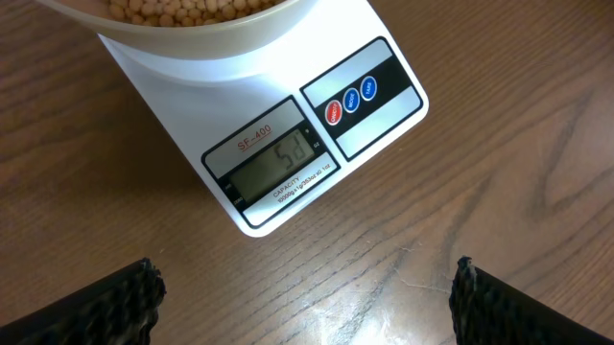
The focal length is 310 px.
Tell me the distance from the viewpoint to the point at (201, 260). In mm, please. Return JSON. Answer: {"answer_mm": 196}
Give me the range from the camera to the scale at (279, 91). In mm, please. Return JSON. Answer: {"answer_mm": 192}
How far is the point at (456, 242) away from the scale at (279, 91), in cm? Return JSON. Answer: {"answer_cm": 16.3}
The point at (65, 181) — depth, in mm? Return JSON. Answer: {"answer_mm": 188}
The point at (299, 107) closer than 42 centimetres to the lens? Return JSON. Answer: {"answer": true}
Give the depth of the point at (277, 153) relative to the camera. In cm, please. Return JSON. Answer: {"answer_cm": 19.2}
